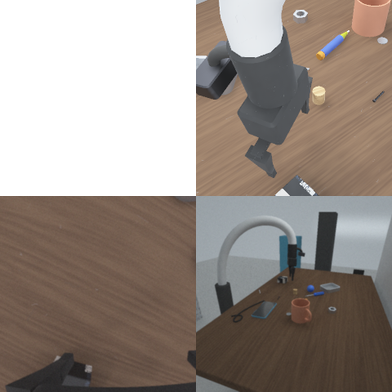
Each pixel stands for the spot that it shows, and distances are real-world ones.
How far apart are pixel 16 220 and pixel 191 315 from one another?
24.5 cm

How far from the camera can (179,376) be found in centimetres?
19.2

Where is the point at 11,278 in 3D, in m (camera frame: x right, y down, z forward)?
(-0.103, -0.020, 0.187)

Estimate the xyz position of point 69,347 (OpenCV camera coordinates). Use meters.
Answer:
(-0.034, 0.061, 0.191)

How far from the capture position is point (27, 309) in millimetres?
189

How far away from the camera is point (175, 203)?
0.18 m

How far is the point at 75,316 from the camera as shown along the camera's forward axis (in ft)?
0.62

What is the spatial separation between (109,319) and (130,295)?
36 mm

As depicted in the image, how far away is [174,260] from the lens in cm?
18.4

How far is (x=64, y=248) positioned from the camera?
18.5 centimetres

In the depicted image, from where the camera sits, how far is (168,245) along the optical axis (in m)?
0.18

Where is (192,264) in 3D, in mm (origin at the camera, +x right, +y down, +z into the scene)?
(113, -39, 184)

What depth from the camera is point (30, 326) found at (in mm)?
190

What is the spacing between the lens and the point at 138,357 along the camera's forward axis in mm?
191
